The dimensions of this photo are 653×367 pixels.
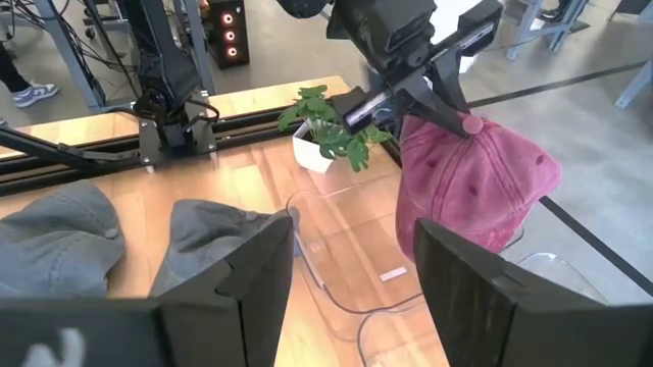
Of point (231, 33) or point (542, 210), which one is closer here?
point (542, 210)

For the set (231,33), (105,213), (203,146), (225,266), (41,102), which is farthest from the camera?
(231,33)

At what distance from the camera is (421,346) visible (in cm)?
39.1

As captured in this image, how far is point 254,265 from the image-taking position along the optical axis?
70 millimetres

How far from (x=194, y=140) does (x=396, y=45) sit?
419 millimetres

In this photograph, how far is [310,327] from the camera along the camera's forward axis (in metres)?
0.401

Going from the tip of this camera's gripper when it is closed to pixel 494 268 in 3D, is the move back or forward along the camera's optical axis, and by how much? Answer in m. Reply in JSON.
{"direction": "back", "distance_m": 0.038}

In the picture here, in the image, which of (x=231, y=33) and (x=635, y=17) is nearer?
(x=231, y=33)

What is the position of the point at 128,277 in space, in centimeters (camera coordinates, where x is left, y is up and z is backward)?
(26.1, -12.4, -43.3)

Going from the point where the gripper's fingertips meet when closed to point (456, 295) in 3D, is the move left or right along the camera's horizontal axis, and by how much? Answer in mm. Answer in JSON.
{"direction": "right", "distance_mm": 21}

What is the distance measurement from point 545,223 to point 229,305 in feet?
6.701

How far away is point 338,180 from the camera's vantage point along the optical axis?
0.582 metres

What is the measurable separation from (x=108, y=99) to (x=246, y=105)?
1.598m

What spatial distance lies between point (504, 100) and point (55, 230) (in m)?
2.853

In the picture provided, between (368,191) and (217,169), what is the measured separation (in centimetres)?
26.6

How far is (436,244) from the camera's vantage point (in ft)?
0.294

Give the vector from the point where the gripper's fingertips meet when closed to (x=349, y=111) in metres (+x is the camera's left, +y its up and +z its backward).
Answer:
(-0.011, 0.087, -0.209)

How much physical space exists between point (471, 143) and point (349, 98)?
11.9 centimetres

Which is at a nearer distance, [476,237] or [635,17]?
[476,237]

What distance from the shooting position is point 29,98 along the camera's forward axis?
82.16 inches

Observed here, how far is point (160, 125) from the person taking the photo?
54.2 cm

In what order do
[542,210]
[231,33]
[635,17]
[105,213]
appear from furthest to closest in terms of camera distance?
[635,17], [231,33], [542,210], [105,213]

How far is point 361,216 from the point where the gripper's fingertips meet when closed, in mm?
421

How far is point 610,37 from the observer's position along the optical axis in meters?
3.577

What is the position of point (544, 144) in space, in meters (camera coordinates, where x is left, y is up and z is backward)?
(-1.454, 0.262, -2.204)

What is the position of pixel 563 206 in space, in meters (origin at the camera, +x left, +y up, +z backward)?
(-1.306, -0.127, -1.815)

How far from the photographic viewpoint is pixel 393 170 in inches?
23.84
